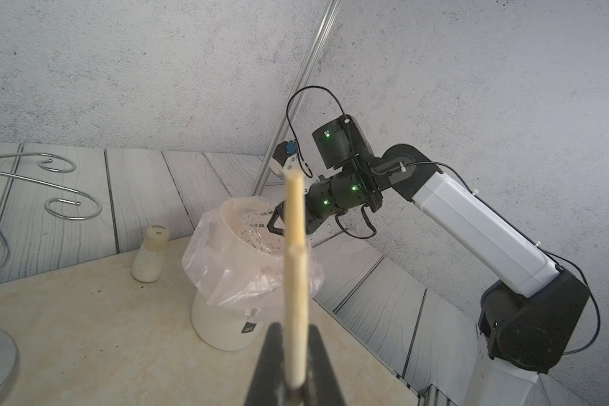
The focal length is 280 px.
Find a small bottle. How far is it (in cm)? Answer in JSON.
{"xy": [148, 262], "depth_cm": 60.7}
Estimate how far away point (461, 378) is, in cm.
67.4
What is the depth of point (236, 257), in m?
0.477
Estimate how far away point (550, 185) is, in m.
0.590
